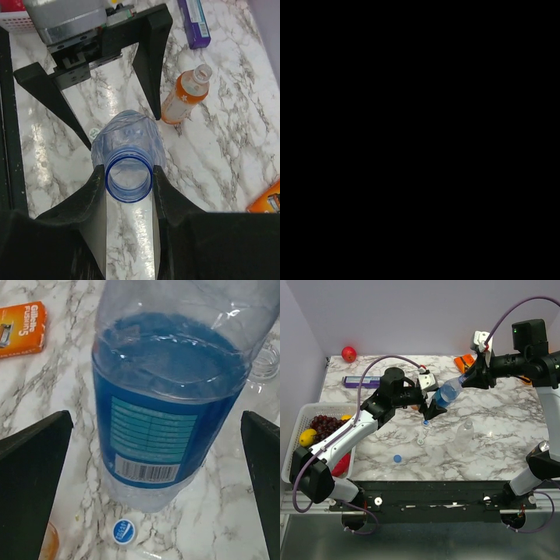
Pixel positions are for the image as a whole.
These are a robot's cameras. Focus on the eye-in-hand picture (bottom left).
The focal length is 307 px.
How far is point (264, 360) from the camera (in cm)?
25.8
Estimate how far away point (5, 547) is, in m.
0.092
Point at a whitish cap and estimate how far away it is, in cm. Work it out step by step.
Position in the image: (123, 531)
Edge pixels: (113, 531), (136, 531)
Size in the image = 136 - 113 = 23 px
Physical size ≈ 2.8 cm
Depth = focal length × physical size / size in the image = 307 × 2.8 / 23 = 37.4 cm
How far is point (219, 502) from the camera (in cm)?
38.9
